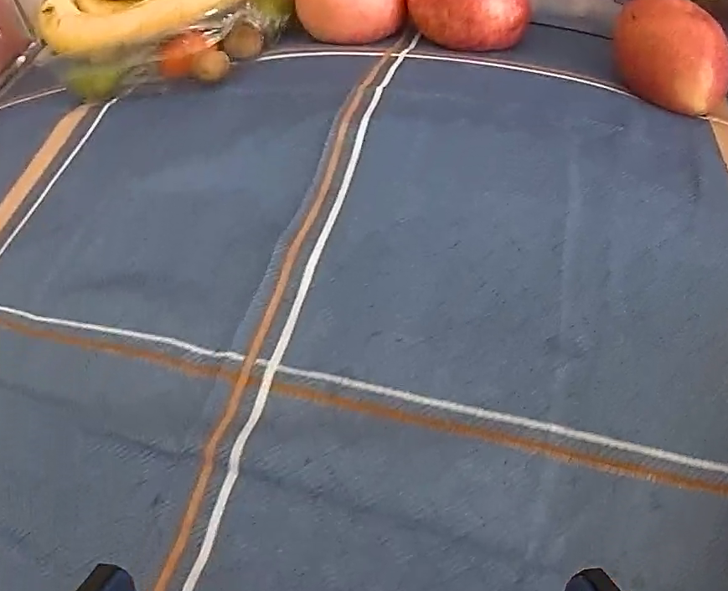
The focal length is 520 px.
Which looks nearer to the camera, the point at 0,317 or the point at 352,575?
the point at 352,575

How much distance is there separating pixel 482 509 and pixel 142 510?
0.379 ft

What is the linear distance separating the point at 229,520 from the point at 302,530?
2.5 centimetres

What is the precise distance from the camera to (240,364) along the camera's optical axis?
0.605ft

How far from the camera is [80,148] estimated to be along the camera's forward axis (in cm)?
29.8

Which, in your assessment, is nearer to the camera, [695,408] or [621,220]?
[695,408]

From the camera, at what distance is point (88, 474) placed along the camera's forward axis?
0.165 meters

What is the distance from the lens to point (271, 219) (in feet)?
0.739

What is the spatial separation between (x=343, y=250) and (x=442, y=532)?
11.6cm

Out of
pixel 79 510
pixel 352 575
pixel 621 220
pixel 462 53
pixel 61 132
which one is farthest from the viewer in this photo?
pixel 61 132

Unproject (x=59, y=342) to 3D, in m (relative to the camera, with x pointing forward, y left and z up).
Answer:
(0.204, 0.137, -0.015)

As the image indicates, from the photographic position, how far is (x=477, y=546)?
0.139 m

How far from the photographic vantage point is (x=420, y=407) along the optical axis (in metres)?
0.167

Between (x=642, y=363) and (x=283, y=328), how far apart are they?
134 mm

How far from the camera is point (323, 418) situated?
0.554 feet

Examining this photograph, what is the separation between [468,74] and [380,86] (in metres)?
0.051

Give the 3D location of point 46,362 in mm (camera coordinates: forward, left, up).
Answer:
(199, 142, -23)

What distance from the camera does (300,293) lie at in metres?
0.200

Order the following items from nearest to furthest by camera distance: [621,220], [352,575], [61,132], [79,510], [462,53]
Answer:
[352,575] → [79,510] → [621,220] → [462,53] → [61,132]

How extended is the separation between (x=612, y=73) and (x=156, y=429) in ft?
1.046

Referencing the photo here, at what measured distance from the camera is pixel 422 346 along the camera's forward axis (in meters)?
0.180

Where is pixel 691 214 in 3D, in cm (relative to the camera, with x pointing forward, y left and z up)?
(20.0, -14.7, 4.5)

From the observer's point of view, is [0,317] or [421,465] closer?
[421,465]
